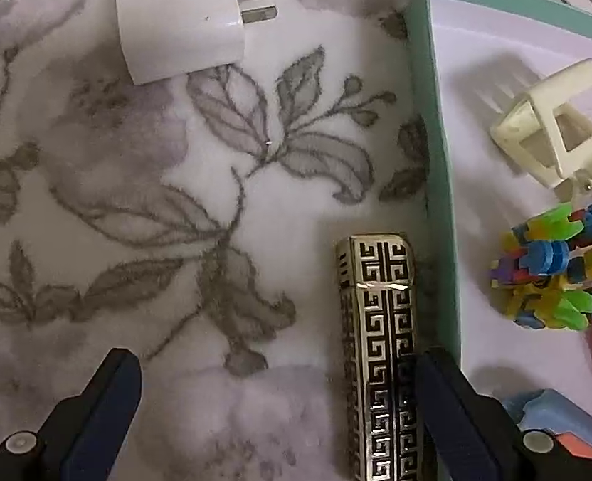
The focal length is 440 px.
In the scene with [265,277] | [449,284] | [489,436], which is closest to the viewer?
[489,436]

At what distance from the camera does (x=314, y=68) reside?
157 mm

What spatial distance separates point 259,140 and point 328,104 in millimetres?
29

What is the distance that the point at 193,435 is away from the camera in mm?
124

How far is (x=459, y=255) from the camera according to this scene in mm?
143

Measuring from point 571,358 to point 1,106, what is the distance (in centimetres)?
24.6

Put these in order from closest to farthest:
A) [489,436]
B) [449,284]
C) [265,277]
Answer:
1. [489,436]
2. [449,284]
3. [265,277]

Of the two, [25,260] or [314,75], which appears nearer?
[25,260]

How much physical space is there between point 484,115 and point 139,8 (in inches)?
5.32

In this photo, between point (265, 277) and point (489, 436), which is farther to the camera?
point (265, 277)

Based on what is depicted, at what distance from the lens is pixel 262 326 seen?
13.5 cm

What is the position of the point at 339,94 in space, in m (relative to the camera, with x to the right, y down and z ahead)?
(0.017, -0.054, 0.155)

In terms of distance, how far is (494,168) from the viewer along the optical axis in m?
0.15

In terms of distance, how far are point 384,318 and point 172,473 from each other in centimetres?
8.2

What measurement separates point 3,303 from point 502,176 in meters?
0.19

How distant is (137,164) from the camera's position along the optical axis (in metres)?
0.14

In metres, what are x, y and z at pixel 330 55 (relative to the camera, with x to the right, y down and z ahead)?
(0.014, -0.072, 0.159)

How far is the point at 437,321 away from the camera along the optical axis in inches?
5.44

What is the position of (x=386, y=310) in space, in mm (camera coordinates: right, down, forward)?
(26, 20, 124)

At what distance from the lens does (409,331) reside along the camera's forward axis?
124mm

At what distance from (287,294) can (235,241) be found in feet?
0.08

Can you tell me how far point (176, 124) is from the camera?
0.482 ft
